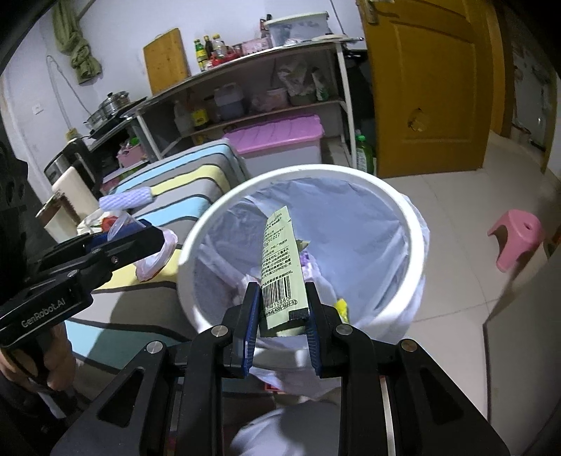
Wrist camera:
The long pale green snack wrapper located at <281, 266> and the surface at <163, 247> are 0.083 meters apart.
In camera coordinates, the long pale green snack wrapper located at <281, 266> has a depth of 0.120 meters.
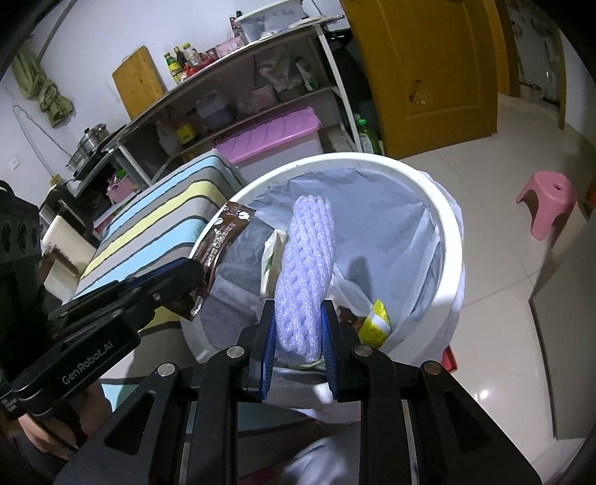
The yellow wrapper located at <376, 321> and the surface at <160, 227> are 0.329 meters apart.
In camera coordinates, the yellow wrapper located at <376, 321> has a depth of 0.220 meters.
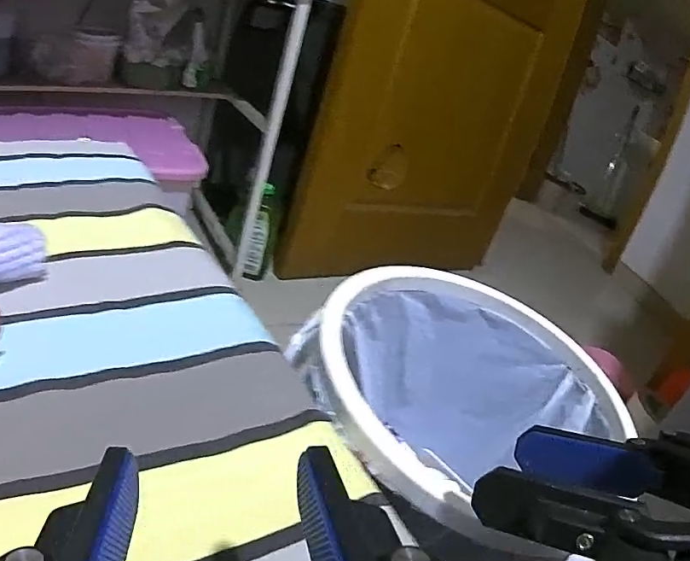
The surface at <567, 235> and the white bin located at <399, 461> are 2.770 meters apart.
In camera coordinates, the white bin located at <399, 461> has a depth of 0.236 meters.
